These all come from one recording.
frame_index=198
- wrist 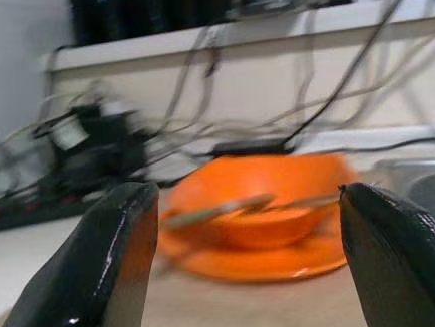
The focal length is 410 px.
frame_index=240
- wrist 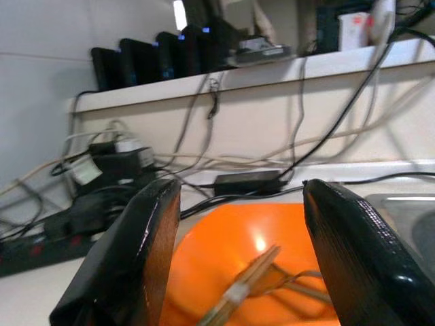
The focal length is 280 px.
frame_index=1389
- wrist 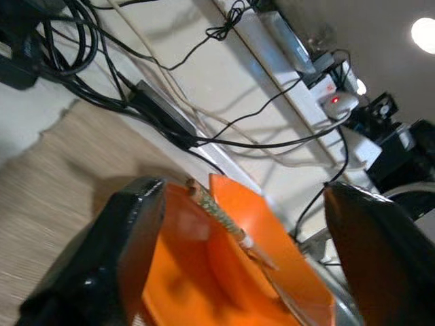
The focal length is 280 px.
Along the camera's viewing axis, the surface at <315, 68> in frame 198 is 26 inches out.
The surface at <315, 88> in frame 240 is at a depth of 19 inches.
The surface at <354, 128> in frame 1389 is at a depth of 24 inches.
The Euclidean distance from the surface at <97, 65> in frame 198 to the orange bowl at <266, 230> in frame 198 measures 23 inches.
